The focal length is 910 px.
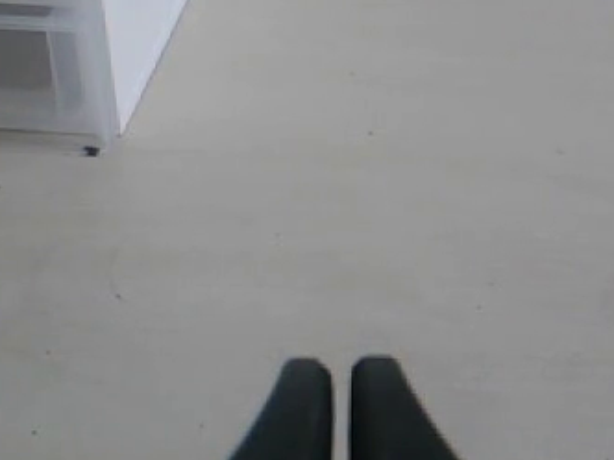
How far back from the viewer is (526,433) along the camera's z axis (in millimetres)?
336

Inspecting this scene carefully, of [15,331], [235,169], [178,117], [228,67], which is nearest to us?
[15,331]

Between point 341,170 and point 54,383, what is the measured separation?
182mm

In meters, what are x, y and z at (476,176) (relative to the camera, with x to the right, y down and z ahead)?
(0.087, -0.028, 0.466)

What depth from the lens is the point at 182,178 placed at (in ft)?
1.52

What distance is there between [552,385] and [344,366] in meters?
0.08

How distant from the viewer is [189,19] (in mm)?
607

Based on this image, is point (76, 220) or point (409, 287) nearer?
point (409, 287)

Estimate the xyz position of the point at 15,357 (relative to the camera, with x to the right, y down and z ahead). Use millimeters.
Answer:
(-113, 49, 368)

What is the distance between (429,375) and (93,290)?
14.8 cm

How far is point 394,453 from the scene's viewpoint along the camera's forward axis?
9.1 cm

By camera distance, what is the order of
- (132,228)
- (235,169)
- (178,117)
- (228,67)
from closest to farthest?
(132,228), (235,169), (178,117), (228,67)

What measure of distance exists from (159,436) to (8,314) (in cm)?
9.5

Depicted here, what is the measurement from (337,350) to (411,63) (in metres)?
0.25

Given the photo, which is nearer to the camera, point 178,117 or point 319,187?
point 319,187

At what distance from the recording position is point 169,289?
399 millimetres

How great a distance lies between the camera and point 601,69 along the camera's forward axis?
558mm

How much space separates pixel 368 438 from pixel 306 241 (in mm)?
330

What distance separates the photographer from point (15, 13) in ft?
1.47

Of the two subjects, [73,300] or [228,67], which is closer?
[73,300]

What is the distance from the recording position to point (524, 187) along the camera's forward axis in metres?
0.46

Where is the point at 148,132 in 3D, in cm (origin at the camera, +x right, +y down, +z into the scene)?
(-8.6, -5.3, 49.8)

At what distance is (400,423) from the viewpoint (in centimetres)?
9.8
